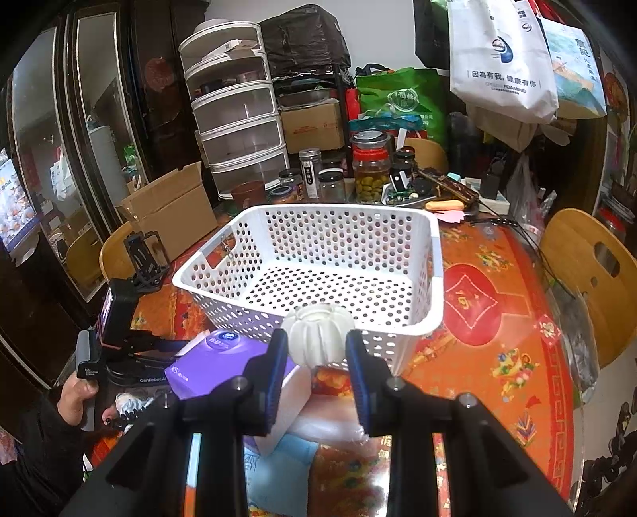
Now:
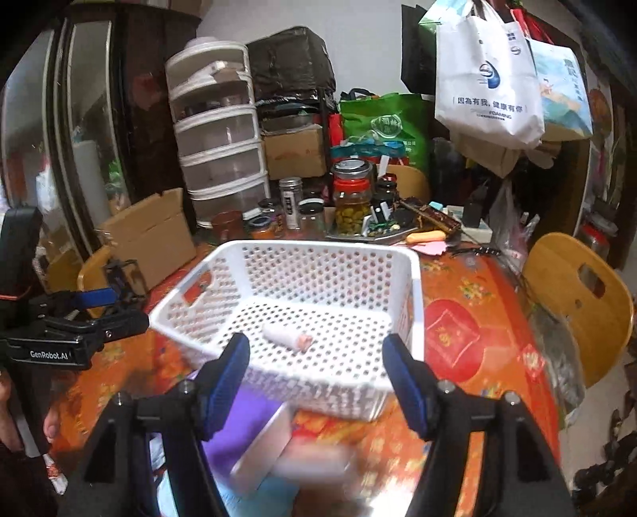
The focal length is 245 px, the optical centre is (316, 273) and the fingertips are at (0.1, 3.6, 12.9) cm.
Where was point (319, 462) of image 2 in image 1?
[338, 420]
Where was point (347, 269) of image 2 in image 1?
[368, 231]
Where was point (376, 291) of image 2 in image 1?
[396, 253]
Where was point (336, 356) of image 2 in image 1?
[357, 316]
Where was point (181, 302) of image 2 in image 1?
[204, 264]
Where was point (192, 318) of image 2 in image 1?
[216, 280]
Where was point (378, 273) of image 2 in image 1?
[398, 235]
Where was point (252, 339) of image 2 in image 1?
[275, 301]
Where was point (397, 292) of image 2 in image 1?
[417, 254]
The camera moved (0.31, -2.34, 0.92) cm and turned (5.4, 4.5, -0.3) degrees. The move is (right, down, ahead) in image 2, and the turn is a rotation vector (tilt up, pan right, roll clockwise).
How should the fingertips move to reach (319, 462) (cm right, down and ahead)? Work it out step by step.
Same point in image 1: (338, 420)
Lens distortion: too large to triangulate
Estimated depth ≈ 19.9 cm
Right of the camera ≈ 0.3 cm
Down from the camera ≈ 19.7 cm
Offset = (right, down, depth) - fingertips = (0.3, 19.7, 19.9) - (0.1, 3.6, 12.9) = (0.2, 16.1, 7.0) cm
Would the fingertips close on that exact spot? no
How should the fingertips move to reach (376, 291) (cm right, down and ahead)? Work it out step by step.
Same point in image 1: (396, 253)
Lens distortion: too large to triangulate
Estimated depth ≈ 36.5 cm
Right of the camera ≈ 9.1 cm
Down from the camera ≈ 2.8 cm
Offset = (right, down, depth) - fingertips = (9.1, 2.8, 36.5) - (0.1, 3.6, 12.9) = (9.0, -0.8, 23.6) cm
Would the fingertips close on that exact spot? no
